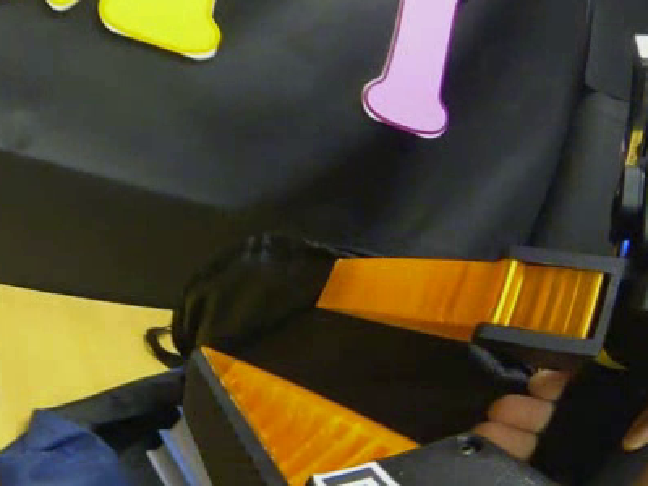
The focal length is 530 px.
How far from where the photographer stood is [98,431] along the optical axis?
13.62 inches

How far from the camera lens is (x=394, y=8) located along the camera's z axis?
666 millimetres

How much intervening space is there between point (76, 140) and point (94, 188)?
0.230 feet

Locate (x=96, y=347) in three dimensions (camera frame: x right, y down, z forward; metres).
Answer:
(-0.235, 0.137, 0.520)

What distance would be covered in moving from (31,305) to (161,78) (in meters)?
0.338

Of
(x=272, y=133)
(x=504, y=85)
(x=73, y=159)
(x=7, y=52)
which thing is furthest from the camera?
(x=504, y=85)

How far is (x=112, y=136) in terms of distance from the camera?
1.747 ft

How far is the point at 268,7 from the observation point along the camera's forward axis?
0.589m

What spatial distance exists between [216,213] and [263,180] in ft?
0.251

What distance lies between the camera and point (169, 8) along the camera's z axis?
501mm

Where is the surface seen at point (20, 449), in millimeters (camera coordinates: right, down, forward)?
(-191, 181, 303)

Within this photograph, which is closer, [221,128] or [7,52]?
[7,52]

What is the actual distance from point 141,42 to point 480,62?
1.721 ft

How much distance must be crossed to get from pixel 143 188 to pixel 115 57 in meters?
0.179

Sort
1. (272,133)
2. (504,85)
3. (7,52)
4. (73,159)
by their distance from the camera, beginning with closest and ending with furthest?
1. (7,52)
2. (73,159)
3. (272,133)
4. (504,85)

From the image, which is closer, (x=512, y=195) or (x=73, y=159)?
(x=73, y=159)

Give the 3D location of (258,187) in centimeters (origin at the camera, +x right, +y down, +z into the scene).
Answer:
(-8.5, -8.1, 66.3)

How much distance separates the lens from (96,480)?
0.293 meters

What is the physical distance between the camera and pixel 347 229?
30.65 inches

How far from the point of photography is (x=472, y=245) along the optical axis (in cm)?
76.8

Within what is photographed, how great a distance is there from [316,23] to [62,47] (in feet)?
1.083

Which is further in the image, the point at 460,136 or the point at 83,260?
the point at 460,136

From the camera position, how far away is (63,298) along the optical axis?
0.574 meters
